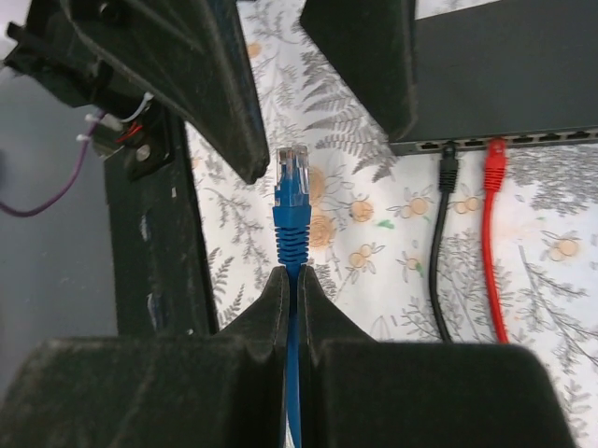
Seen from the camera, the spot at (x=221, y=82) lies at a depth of 9.7 cm.
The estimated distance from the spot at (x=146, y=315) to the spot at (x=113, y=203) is 15.0 cm.
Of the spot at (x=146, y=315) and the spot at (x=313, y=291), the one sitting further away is the spot at (x=146, y=315).
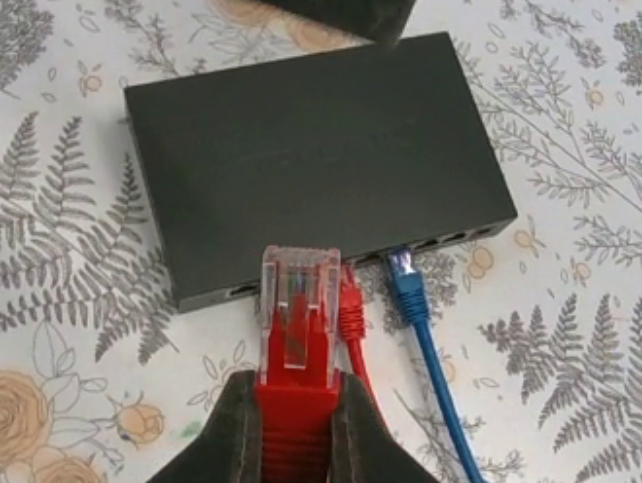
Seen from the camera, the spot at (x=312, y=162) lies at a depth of 34.2 cm.
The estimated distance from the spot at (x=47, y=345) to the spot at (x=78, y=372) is 1.8 cm.
